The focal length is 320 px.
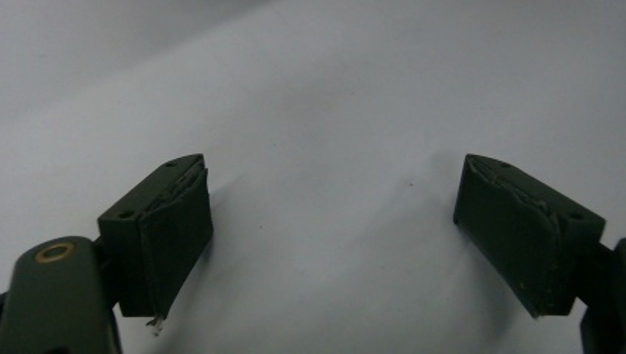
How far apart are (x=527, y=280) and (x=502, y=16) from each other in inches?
5.03

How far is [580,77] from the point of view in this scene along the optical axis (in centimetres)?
12.8

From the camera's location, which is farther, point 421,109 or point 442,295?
point 421,109

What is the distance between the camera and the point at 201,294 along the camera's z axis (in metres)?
0.091

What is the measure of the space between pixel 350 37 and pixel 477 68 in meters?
0.054

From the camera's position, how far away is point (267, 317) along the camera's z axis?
8.8 cm

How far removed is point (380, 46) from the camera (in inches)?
5.34

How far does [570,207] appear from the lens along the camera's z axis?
0.213 ft

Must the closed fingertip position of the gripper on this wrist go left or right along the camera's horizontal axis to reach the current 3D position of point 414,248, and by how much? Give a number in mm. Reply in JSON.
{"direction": "right", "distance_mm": 21}

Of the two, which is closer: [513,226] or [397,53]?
[513,226]

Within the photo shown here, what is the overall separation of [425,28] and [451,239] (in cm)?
9.5

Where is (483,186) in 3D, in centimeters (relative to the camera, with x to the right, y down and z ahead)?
(4.3, 0.3, 8.0)

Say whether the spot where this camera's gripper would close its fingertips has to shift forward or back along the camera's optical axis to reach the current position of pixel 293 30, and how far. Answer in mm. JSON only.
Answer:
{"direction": "forward", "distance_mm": 27}

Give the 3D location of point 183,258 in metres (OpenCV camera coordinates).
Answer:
(-0.030, 0.019, 0.074)

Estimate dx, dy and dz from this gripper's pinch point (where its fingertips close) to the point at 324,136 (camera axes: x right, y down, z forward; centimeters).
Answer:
(-0.6, -2.1, 0.3)

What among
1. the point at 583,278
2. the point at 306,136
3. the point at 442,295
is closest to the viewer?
the point at 583,278

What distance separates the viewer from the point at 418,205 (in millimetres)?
103

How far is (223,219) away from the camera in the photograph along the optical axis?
0.101 meters

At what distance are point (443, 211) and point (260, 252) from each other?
59 mm

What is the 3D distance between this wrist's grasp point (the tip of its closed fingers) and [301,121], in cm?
3.1

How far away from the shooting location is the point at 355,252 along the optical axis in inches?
3.81

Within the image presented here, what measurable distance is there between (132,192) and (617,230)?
14.0cm

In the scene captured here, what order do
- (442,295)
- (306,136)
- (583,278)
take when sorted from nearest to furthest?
(583,278) < (442,295) < (306,136)

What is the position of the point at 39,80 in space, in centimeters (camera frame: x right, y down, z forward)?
(-10.9, -3.8, 12.6)

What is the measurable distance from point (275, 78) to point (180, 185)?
69 millimetres

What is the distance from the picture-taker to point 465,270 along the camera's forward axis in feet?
0.310
